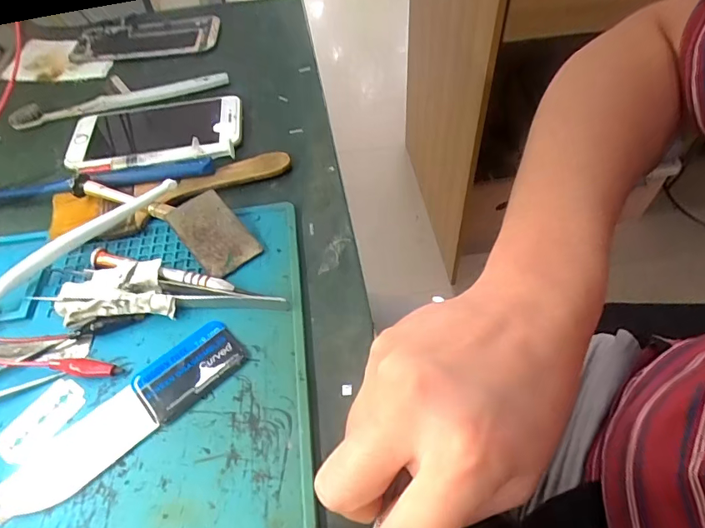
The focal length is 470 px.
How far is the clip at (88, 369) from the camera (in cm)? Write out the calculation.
Edge pixels: (47, 362), (120, 372)
Physical size parallel to the image plane: about 3.9 cm
Apparent size = sqrt((120 - 47)^2 + (372 - 362)^2) = 74 px
Distance from the camera = focal length * physical size / apparent size = 470 * 3.9 / 74 = 24.8 cm
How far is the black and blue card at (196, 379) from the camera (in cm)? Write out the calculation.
Edge pixels: (145, 406), (234, 336)
Physical size parallel to the image plane: about 6.0 cm
Apparent size = sqrt((234 - 145)^2 + (406 - 336)^2) = 113 px
Distance from the camera = focal length * physical size / apparent size = 470 * 6.0 / 113 = 25.0 cm
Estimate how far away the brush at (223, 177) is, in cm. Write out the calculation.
Edge pixels: (50, 221), (286, 172)
Physical size parallel to the image plane: about 16.7 cm
Apparent size = sqrt((286 - 50)^2 + (221 - 172)^2) = 241 px
Distance from the camera = focal length * physical size / apparent size = 470 * 16.7 / 241 = 32.6 cm
